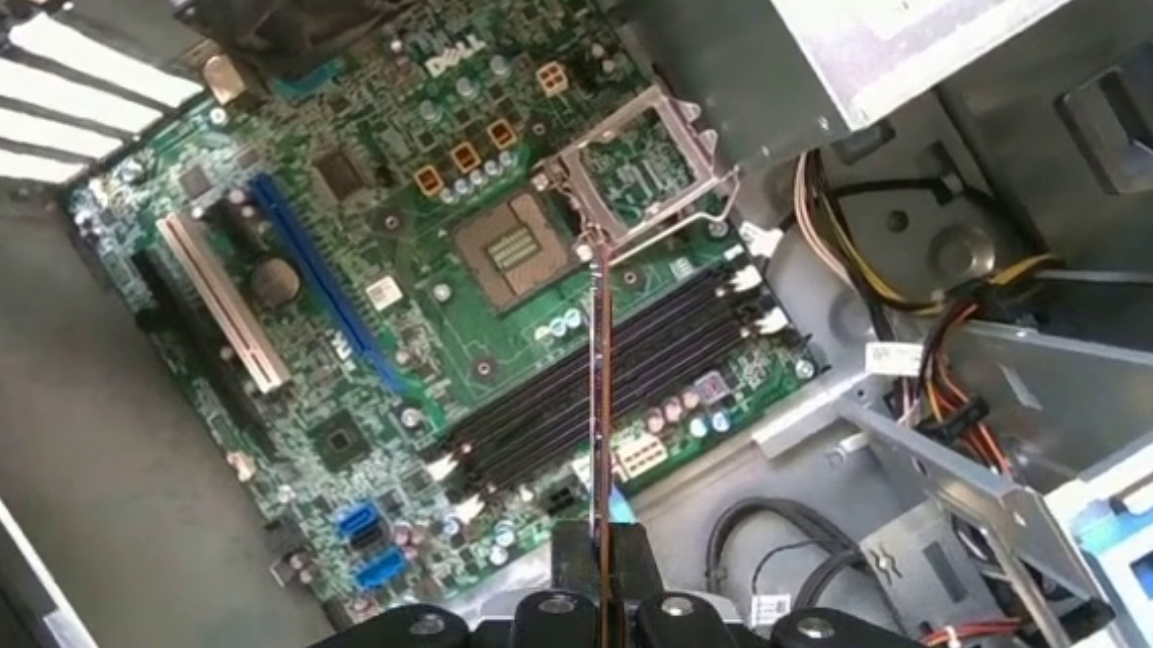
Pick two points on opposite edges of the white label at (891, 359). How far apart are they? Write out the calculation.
Actual size ≈ 2.0 cm
Endpoints: (866, 359), (920, 359)
Size in pixels = 920 − 866 = 54 px
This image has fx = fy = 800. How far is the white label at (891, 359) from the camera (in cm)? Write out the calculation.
Distance from the camera = focal length × actual size / size in pixels = 800 × 2.0 / 54 = 29.6 cm
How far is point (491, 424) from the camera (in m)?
0.346
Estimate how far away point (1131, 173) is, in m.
0.201
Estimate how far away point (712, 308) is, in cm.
34.1
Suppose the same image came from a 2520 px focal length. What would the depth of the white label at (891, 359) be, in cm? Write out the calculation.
Distance from the camera = focal length × actual size / size in pixels = 2520 × 2.0 / 54 = 93.3 cm
